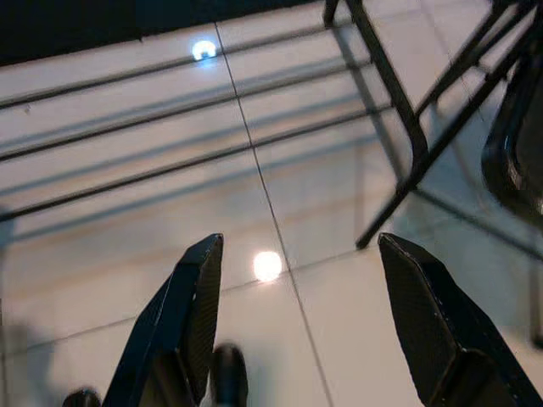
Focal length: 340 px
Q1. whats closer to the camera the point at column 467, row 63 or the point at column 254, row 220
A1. The point at column 467, row 63 is in front.

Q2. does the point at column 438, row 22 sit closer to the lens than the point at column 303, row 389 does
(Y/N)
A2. N.

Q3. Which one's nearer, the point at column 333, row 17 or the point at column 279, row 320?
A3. The point at column 279, row 320 is nearer the lens.

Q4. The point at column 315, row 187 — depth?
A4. That's 76 cm.

